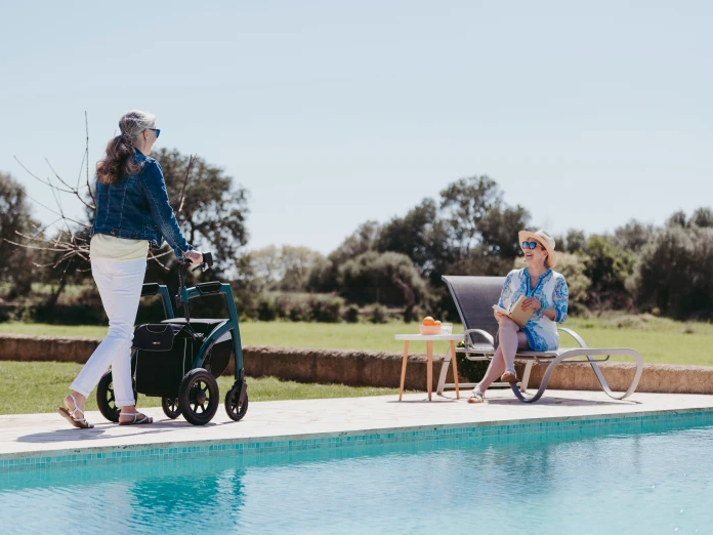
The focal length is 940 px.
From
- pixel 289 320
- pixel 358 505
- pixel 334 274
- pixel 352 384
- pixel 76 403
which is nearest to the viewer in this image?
pixel 358 505

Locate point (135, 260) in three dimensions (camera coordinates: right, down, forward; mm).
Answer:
(-1222, -37, 5163)

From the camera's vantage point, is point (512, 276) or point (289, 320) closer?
point (512, 276)

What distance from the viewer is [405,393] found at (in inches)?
341

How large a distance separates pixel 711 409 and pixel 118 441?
168 inches

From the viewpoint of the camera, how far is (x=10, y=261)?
46.9 m

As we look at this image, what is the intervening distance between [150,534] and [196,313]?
3533cm

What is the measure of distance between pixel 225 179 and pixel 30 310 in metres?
13.3

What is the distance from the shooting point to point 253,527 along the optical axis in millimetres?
3518

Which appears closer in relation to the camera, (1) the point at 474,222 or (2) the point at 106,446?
(2) the point at 106,446

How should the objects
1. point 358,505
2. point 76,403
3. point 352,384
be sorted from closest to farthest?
point 358,505
point 76,403
point 352,384

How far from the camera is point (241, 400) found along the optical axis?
572cm

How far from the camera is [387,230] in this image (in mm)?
69853

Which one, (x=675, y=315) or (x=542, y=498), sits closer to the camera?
(x=542, y=498)

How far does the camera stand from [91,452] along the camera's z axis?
4.44 meters

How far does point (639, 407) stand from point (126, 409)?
3.60m

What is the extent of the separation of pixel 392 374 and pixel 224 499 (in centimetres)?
535

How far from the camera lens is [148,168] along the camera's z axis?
516 cm

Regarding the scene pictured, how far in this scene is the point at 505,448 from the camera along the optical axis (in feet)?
18.0

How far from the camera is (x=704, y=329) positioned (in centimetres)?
3437

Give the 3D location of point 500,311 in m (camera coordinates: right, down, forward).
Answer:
(1.11, 0.33, 7.20)

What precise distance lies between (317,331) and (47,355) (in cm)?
2014

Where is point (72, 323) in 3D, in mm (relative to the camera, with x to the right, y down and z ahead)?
(-12078, 2372, 39582)
